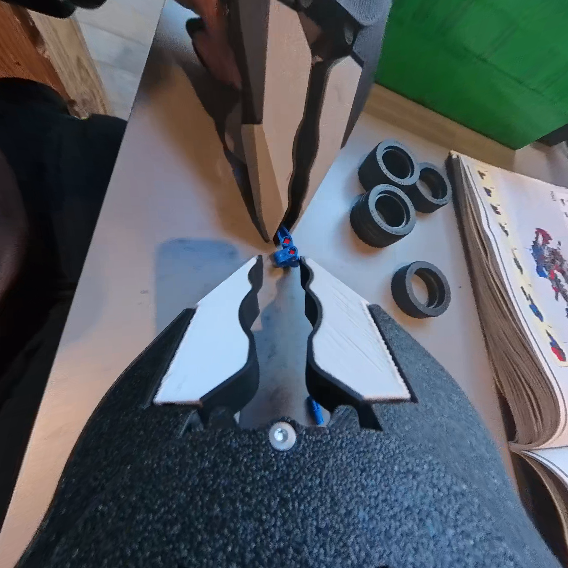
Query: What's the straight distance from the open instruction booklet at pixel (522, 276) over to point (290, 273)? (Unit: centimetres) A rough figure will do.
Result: Close to 20 cm.
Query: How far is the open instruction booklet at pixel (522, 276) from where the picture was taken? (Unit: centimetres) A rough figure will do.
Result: 20 cm.
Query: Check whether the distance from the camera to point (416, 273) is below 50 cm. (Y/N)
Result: Y
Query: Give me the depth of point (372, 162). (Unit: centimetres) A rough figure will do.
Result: Roughly 18 cm.
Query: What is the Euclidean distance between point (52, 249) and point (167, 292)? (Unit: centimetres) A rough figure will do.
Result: Close to 14 cm.
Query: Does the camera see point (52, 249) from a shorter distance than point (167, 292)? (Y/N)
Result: N
